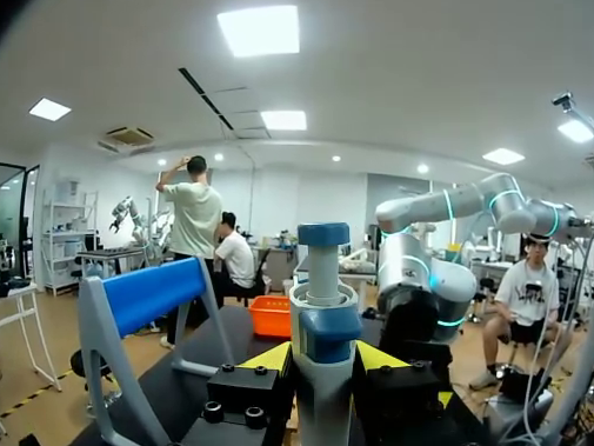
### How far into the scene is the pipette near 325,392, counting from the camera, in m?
0.076 meters

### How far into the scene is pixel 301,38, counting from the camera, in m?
1.663 meters

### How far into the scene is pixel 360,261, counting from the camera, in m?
2.428 meters

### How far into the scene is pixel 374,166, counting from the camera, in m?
5.071 meters

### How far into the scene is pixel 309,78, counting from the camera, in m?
2.306 meters

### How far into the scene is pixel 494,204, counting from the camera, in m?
0.580 meters

